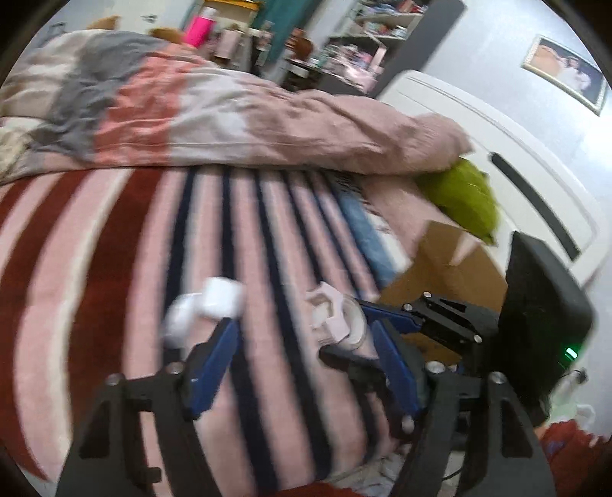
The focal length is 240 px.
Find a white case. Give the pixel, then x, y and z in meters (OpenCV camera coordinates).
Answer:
(222, 300), at (-0.093, 0.047, 0.249)

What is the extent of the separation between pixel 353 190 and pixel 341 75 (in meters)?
1.203

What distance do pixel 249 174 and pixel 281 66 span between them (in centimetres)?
249.2

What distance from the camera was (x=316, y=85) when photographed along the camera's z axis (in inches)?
45.14

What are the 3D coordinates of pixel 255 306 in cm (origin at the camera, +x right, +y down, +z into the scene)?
(-6.1, 5.9, 27.9)

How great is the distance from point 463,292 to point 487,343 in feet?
0.938

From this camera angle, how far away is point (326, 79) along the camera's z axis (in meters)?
1.116

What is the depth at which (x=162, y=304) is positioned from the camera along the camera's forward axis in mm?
220

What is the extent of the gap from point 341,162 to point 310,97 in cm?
19.5

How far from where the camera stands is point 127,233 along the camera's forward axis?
0.804ft

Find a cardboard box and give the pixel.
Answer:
[443, 268]

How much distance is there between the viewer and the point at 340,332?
169 mm

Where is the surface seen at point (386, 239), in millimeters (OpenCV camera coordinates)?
(196, -48, 547)

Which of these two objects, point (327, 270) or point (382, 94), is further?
point (382, 94)

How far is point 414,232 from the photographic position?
0.539 m

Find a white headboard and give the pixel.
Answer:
(497, 134)

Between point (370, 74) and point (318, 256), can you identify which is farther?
point (370, 74)

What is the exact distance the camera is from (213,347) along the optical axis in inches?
3.44

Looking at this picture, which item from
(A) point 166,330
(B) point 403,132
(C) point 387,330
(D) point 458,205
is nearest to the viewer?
(C) point 387,330

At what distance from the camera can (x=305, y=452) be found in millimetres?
182

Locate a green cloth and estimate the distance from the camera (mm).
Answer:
[462, 199], 609 mm
